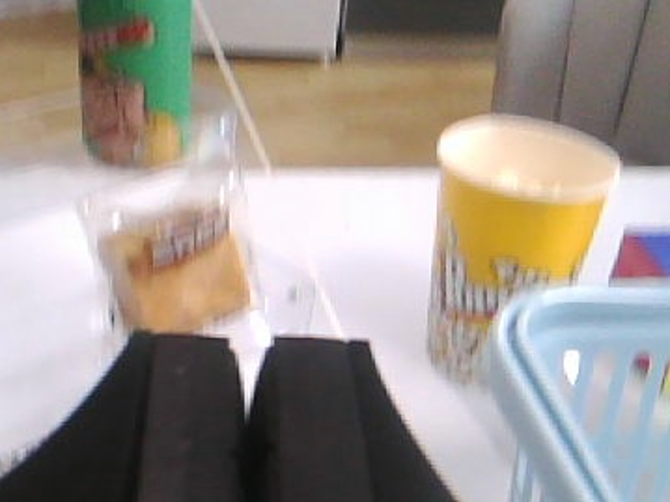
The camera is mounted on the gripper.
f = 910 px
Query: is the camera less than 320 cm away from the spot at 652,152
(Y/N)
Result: Y
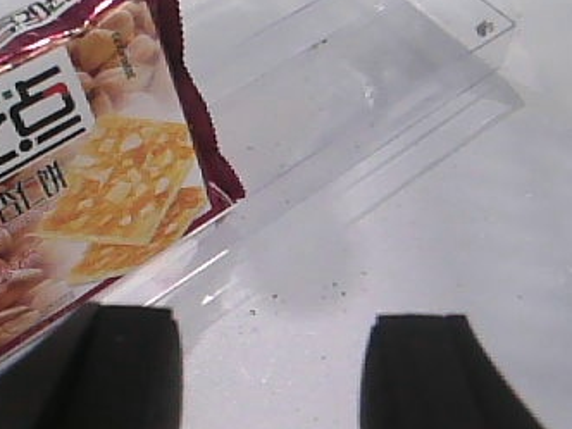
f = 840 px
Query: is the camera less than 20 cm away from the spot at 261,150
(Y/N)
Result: N
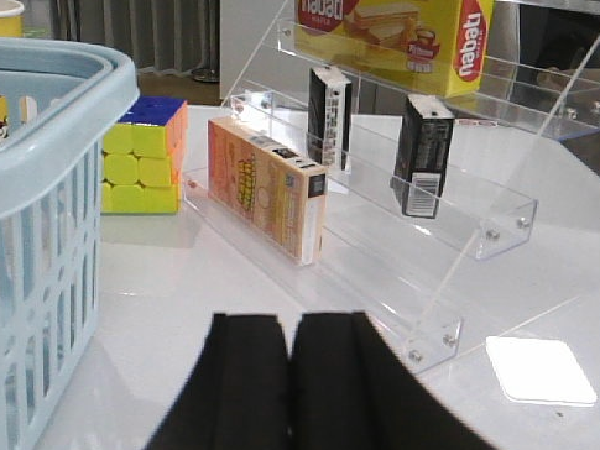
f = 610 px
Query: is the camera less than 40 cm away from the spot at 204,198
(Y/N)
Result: N
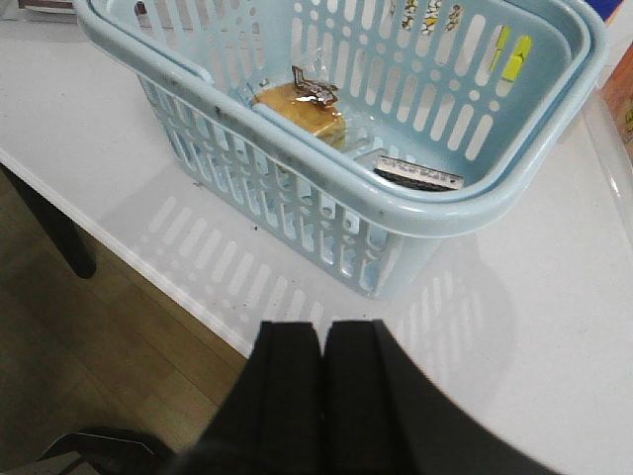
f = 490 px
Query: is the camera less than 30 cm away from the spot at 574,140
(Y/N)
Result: N
